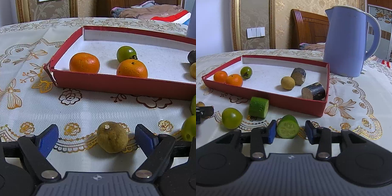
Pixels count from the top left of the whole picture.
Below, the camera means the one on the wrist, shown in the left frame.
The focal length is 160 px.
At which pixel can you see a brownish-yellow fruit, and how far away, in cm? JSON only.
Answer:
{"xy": [112, 137], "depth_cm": 13.9}

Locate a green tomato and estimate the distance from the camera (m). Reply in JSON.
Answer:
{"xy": [126, 54], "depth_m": 0.254}

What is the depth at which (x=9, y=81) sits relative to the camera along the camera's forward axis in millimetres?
234

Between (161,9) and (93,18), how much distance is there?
1069 millimetres

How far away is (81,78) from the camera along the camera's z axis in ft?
0.662

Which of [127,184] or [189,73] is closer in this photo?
[127,184]

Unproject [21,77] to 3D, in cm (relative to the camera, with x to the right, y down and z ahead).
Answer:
(-12.3, -3.2, 23.6)

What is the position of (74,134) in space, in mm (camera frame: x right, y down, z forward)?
(-25, 39, 166)

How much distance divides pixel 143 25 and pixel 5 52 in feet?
1.414

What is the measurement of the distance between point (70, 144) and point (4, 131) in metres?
0.081

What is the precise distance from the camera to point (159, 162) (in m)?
0.070

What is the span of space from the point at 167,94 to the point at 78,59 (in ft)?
0.435

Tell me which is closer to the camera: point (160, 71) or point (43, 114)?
point (43, 114)

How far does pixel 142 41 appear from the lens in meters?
0.342

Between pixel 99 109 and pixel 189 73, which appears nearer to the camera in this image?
pixel 99 109

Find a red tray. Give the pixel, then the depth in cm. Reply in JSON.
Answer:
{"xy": [150, 86], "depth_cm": 19.7}

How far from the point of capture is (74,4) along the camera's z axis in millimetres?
912

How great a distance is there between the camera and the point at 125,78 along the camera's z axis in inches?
7.58

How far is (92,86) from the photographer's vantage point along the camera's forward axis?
211mm

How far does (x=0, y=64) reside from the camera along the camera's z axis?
0.276 meters
